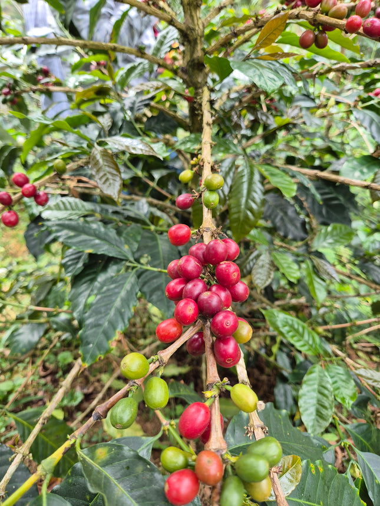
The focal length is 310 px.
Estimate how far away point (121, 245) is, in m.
0.277
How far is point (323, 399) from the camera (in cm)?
24.5
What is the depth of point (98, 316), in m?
0.237
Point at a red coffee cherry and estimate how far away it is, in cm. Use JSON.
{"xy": [208, 467], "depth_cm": 11.1}
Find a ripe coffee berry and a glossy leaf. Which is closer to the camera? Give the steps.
Ripe coffee berry: at (194, 420), depth ≈ 12.4 cm
Glossy leaf: at (108, 316), depth ≈ 23.8 cm
Compare the depths: 12.4 < 23.8
Closer to the camera: ripe coffee berry
